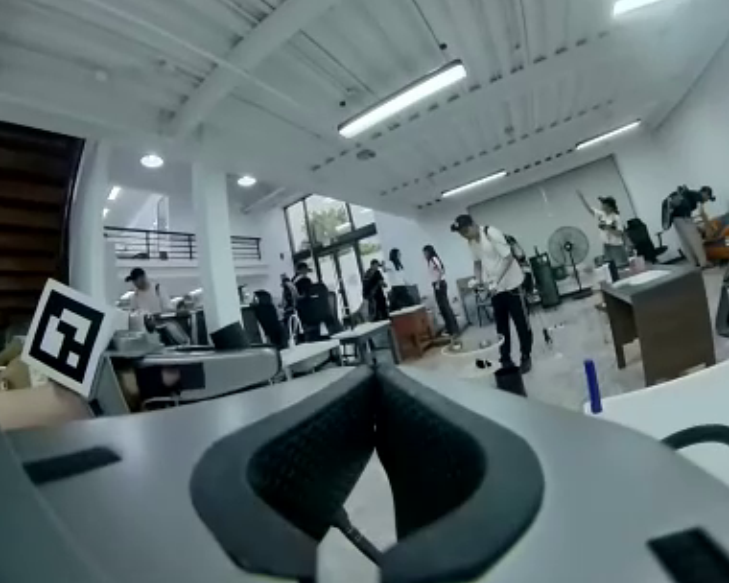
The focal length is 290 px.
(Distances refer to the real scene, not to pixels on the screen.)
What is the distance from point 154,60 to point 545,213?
5286 mm

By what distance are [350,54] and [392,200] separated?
3064mm

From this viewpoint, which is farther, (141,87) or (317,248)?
(317,248)

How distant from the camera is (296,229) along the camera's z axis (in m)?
5.43

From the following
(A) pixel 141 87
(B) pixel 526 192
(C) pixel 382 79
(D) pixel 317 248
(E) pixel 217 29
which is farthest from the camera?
(D) pixel 317 248

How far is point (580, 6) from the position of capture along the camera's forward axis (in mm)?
1249

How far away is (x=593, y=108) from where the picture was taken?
296.4cm

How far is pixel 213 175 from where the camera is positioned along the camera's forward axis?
2.23 meters

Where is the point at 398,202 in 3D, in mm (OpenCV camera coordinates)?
(566, -1497, 4722)

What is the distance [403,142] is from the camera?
2877 millimetres

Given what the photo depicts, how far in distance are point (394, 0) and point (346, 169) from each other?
2446mm

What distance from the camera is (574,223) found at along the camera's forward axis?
3967 millimetres

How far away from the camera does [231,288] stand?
2243 mm

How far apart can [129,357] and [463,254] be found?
198.54 inches

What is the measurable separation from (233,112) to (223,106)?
112mm

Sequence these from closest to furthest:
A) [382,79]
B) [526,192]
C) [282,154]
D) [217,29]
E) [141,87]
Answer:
[217,29] → [141,87] → [382,79] → [282,154] → [526,192]

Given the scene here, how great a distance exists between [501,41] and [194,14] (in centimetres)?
231.0

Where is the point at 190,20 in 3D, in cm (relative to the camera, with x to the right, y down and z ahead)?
(-105.9, -149.6, 109.1)

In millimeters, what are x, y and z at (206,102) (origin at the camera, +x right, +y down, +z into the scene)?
(-1127, -1246, 1606)

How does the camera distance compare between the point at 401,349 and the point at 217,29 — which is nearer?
the point at 217,29

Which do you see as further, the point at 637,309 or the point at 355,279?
the point at 355,279

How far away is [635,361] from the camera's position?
1.84m

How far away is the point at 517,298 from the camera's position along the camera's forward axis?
2.63 meters
